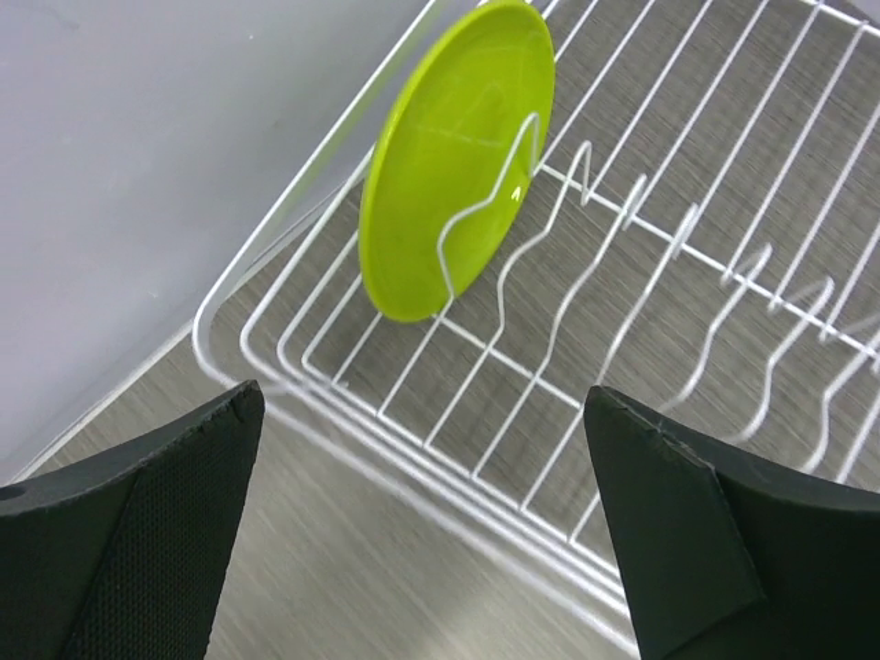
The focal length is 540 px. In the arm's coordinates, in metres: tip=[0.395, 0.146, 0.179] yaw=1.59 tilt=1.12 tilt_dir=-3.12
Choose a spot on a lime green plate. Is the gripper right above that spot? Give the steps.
Lime green plate: pixel (457, 117)
Going straight down, the gripper lands at: (432, 434)
Gap right in the image ≈ 0.010 m
Gap up in the image ≈ 0.126 m
Image right, in the arm's axes = (cos(yaw), sin(yaw)) = (cos(1.59), sin(1.59)) = (-0.019, 1.000)
Image up, in the arm's axes = (-sin(yaw), cos(yaw)) = (-1.000, -0.019)
Move = gap right · image right + gap up · image up = 0.010 · (-0.019, 1.000) + 0.126 · (-1.000, -0.019) = (-0.126, 0.008) m
Goal = tip + move = (0.395, 0.146) + (-0.126, 0.008) = (0.269, 0.154) m
Length of the move = √((-0.126)² + 0.008²) = 0.126 m
Lined up (within 0.02 m)? 0.126 ≥ 0.02, so no
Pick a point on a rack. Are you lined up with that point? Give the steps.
Rack: pixel (362, 406)
Going straight down, the gripper lands at: (432, 434)
Gap right in the image ≈ -0.041 m
Gap up in the image ≈ 0.016 m
Image right, in the arm's axes = (cos(yaw), sin(yaw)) = (cos(1.59), sin(1.59)) = (-0.019, 1.000)
Image up, in the arm's axes = (-sin(yaw), cos(yaw)) = (-1.000, -0.019)
Move = gap right · image right + gap up · image up = -0.041 · (-0.019, 1.000) + 0.016 · (-1.000, -0.019) = (-0.015, -0.041) m
Goal = tip + move = (0.395, 0.146) + (-0.015, -0.041) = (0.380, 0.105) m
Length of the move = √((-0.015)² + (-0.041)²) = 0.044 m
Lined up (within 0.02 m)? 0.044 ≥ 0.02, so no
